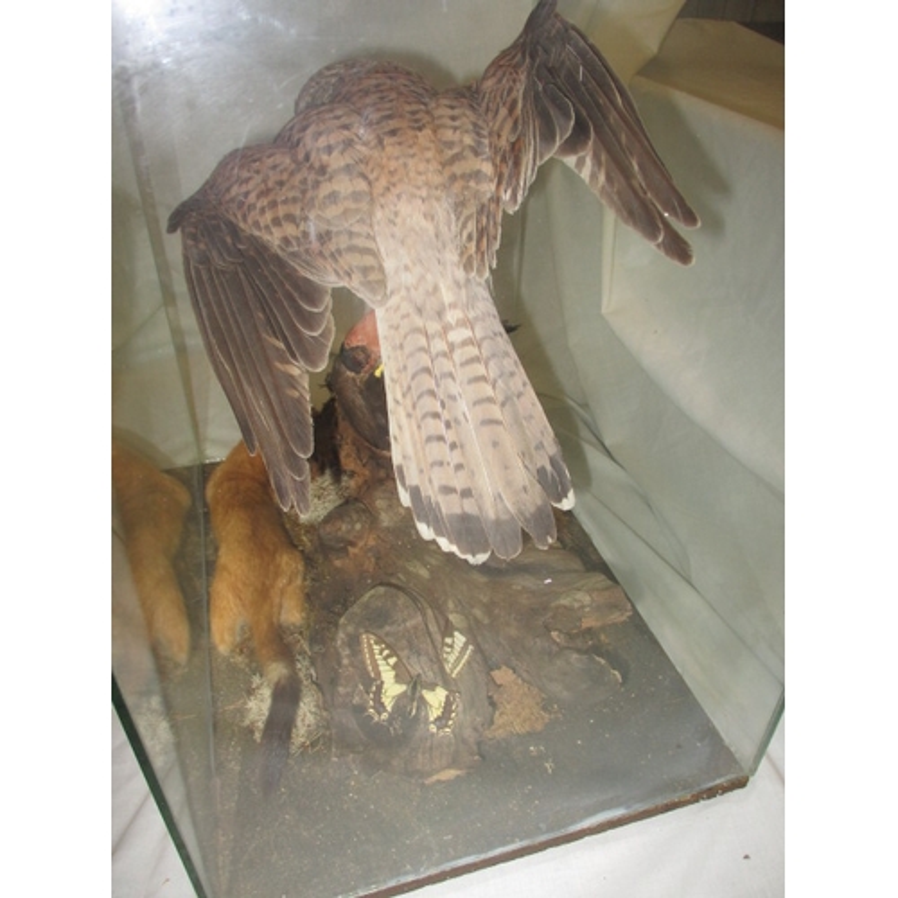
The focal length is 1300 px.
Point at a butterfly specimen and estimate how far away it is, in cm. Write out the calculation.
Pixel: (408, 688)
Opposite edges: (361, 656), (455, 717)
Size in the image = √((455 − 361)² + (717 − 656)²) = 112 px
Real size ≈ 6.5 cm
Distance from the camera = focal length × real size / size in the image = 1300 × 6.5 / 112 = 75.4 cm
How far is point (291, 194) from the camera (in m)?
0.65
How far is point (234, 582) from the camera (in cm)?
79.8
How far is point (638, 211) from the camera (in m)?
0.66
